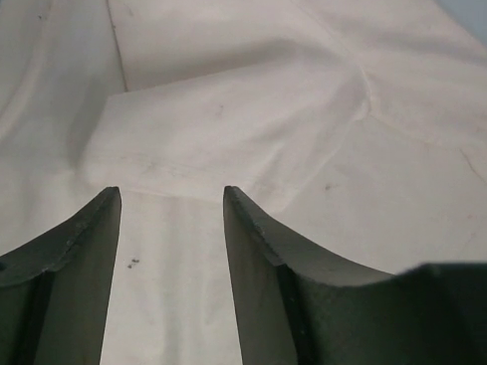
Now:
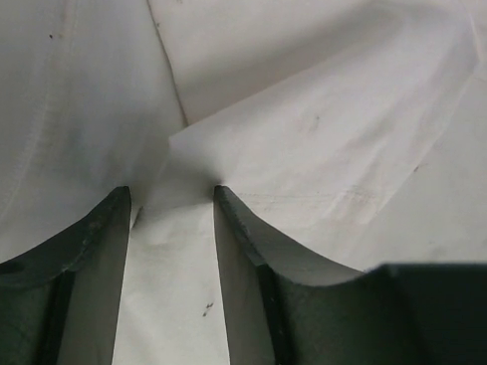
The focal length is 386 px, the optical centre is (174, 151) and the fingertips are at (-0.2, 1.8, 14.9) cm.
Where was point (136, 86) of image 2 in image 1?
[93, 62]
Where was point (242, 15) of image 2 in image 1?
[175, 31]
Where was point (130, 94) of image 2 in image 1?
[88, 68]
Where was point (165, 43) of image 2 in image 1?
[118, 39]
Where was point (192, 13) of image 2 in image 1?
[139, 23]
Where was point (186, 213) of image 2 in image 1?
[117, 164]
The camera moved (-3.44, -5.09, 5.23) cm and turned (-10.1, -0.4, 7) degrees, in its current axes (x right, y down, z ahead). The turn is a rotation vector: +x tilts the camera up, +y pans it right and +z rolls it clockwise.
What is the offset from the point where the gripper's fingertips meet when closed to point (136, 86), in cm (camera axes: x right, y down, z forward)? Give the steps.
Same point in image 1: (93, 62)
Lens distortion: small
Corrected for the turn = (93, 62) rotated by (10.1, 0.4, -7) degrees = (76, -2)
Shift in y = -2 - 86 = -88 px
Pixels from centre = -2 - 151 = -153 px
Depth = (focal length * move down - pixels from centre * move ahead) / shift = (386 * (-5.09) - (-153) * 5.23) / (-88) = (-1964.74 - (-800.19)) / (-88) = -1164.55 / (-88) = 13.2 cm
Right of the camera = (x - centre x) * depth / focal length = (136 - 174) * 13.2 / 386 = -1.3 cm
Down from the camera = (y - centre y) * depth / focal length = (86 - 151) * 13.2 / 386 = -2.2 cm
Offset = (right, down, depth) - fingertips = (-1.3, -2.2, 13.2) - (-0.2, 1.8, 14.9) = (-1.1, -4.0, -1.7) cm
Would closing now pinch that exact spot? no
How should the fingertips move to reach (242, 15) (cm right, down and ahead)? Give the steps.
Same point in image 1: (175, 31)
Lens distortion: small
Corrected for the turn = (175, 31) rotated by (10.1, 0.4, -7) degrees = (158, -48)
Shift in x = 158 - 242 = -84 px
Pixels from centre = 158 - 174 = -16 px
Depth = (focal length * move right - pixels from centre * move ahead) / shift = (386 * (-3.44) - (-16) * 5.23) / (-84) = (-1327.84 - (-83.68)) / (-84) = -1244.16 / (-84) = 14.8 cm
Right of the camera = (x - centre x) * depth / focal length = (242 - 174) * 14.8 / 386 = 2.6 cm
Down from the camera = (y - centre y) * depth / focal length = (15 - 151) * 14.8 / 386 = -5.2 cm
Offset = (right, down, depth) - fingertips = (2.6, -5.2, 14.8) - (-0.2, 1.8, 14.9) = (2.8, -7.0, -0.1) cm
Would closing now pinch that exact spot? no
